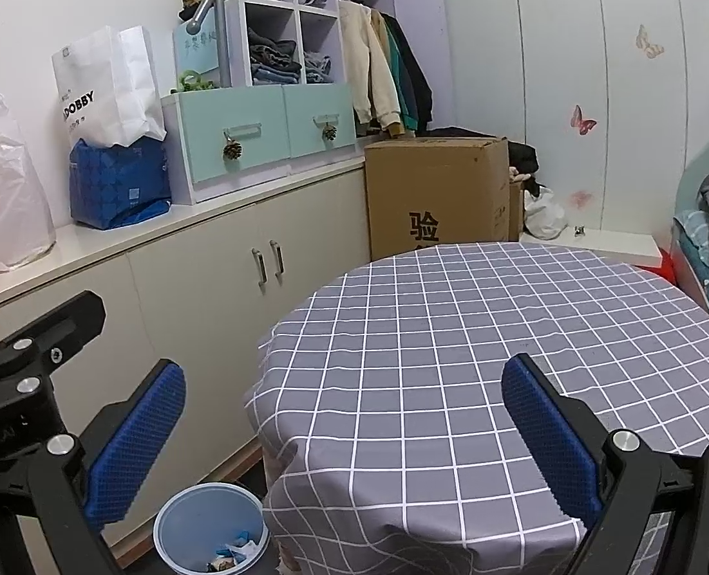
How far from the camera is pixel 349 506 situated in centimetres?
26.4

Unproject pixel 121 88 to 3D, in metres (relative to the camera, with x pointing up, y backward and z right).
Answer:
(0.452, -0.723, -0.546)

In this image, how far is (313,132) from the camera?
1.250m

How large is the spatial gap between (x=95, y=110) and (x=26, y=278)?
442mm

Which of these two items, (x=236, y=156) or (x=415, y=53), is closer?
(x=236, y=156)

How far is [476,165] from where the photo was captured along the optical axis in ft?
3.720

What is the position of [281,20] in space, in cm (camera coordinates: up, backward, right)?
(89.9, -110.7, -24.4)

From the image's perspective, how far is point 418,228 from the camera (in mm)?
1326

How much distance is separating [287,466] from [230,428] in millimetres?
785

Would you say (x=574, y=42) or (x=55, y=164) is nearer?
(x=55, y=164)

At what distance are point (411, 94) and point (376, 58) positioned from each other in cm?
21.0

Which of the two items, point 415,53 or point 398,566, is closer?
point 398,566

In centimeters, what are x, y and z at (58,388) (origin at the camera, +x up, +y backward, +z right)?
(-22.0, -61.0, -58.2)

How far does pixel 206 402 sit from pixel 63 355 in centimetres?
93.6

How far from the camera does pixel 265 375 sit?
414 millimetres

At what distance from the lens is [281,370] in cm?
41.0

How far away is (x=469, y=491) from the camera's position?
25.0 cm

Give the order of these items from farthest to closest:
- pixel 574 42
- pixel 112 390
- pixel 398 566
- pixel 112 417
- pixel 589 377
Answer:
pixel 574 42
pixel 112 390
pixel 589 377
pixel 398 566
pixel 112 417

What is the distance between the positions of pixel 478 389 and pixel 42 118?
48.67 inches

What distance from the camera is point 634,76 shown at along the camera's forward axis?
3.969ft

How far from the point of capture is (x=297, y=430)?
0.325m

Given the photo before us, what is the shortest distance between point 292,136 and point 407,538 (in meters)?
1.166

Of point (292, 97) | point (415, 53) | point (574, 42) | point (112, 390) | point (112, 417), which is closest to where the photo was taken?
point (112, 417)
